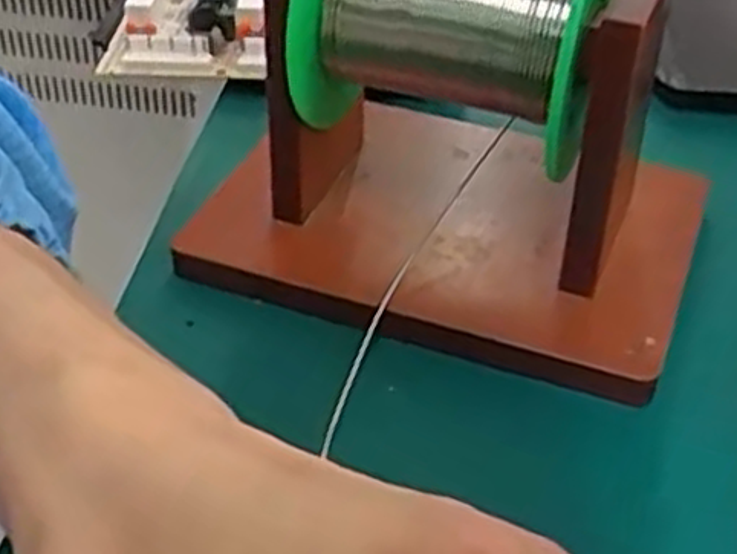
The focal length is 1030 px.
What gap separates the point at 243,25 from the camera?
0.387 meters

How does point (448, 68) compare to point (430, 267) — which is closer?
point (448, 68)

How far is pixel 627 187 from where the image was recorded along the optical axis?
31.7 cm

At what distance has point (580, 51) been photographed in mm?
257

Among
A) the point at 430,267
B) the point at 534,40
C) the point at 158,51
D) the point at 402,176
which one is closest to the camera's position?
the point at 534,40

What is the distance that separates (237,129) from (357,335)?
106 millimetres

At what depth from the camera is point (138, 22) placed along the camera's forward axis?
0.381 meters

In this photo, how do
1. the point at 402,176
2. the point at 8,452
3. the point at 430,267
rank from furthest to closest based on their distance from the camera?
the point at 402,176, the point at 430,267, the point at 8,452

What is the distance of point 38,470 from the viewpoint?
16.3cm

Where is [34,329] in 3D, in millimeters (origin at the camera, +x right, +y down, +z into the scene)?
(-60, 9, 187)

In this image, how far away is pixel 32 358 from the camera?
181mm

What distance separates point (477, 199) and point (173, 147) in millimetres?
624

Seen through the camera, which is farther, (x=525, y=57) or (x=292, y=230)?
(x=292, y=230)

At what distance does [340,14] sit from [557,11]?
5.7 centimetres

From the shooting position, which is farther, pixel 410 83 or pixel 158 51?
pixel 158 51

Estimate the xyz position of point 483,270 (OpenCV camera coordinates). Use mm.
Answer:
(33, -2, 293)

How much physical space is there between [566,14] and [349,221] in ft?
0.312

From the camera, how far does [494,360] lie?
275 mm

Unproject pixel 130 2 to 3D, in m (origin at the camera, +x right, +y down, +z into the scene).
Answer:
(-0.088, -0.102, 0.383)

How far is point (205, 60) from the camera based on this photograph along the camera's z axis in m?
0.377

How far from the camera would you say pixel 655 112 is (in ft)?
1.250

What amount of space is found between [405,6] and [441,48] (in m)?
0.014

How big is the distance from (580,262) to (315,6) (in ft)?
0.315
